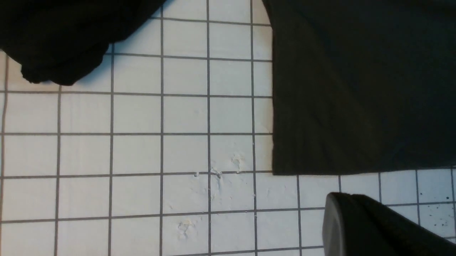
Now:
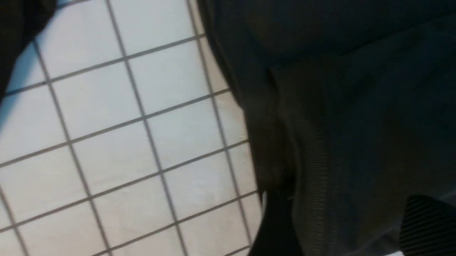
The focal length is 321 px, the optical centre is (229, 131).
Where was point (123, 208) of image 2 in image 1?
[228, 73]
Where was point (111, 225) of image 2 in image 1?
[217, 81]
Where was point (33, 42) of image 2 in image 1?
out of view
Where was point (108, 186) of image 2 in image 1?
[224, 57]
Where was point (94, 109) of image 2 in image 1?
[233, 11]
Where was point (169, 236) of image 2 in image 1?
[247, 104]
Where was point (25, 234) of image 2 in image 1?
[170, 64]
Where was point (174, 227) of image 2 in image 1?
[252, 99]
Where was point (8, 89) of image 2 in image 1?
out of view
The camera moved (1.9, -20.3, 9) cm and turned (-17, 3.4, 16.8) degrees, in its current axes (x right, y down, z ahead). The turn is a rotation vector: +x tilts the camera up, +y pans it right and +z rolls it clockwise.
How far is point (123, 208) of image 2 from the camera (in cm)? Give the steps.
In image 1: (228, 73)
Lens distortion: small
Without the rotation = (228, 73) rotated by (17, -3.4, -16.8) degrees = (174, -27)
Shift in y = -27 - 208 = -235 px
Pixels from centre = -27 - 131 = -158 px
Depth = (focal length · move down - pixels from centre · move ahead) / shift = (321 · (-20.3) - (-158) · 9) / (-235) = (-6516.3 - (-1422)) / (-235) = -5094.3 / (-235) = 21.7 cm
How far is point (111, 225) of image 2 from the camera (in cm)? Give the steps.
In image 1: (217, 81)
Lens distortion: small
Without the rotation = (217, 81) rotated by (17, -3.4, -16.8) degrees = (166, -14)
Shift in y = -14 - 225 = -239 px
Pixels from centre = -14 - 131 = -145 px
Depth = (focal length · move down - pixels from centre · move ahead) / shift = (321 · (-20.3) - (-145) · 9) / (-239) = (-6516.3 - (-1305)) / (-239) = -5211.3 / (-239) = 21.8 cm
